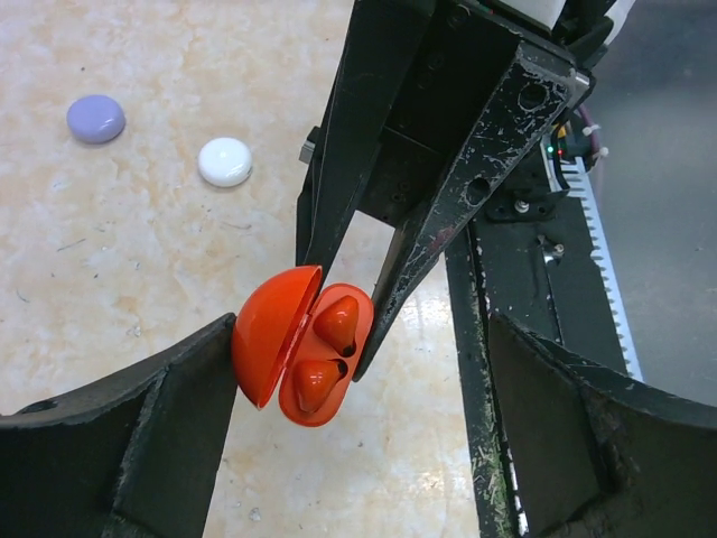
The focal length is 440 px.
**Question:** Straight-line distance, the case near (x=281, y=349) to the purple disc near (x=95, y=118) in millimeters? A rough figure will do. Leave out the unit.
**Answer:** 397

**Question:** Calculate the distance from the black base rail near (x=527, y=281) to the surface at (x=331, y=241). Use millimeters. A rough figure will do. Leave out the unit.
**Answer:** 296

**Question:** Identify the one closer to the camera: the surface at (x=331, y=241) or the purple disc near (x=95, y=118).
**Answer:** surface at (x=331, y=241)

**Question:** Which is nearest the camera out of the white disc near (x=225, y=163) and the case near (x=281, y=349)?
**Answer:** case

**Question:** How much further from the camera does the surface at (x=100, y=358) appear to be than the surface at (x=403, y=113) in millimeters? A rough figure will do. Leave out the unit.
**Answer:** 185

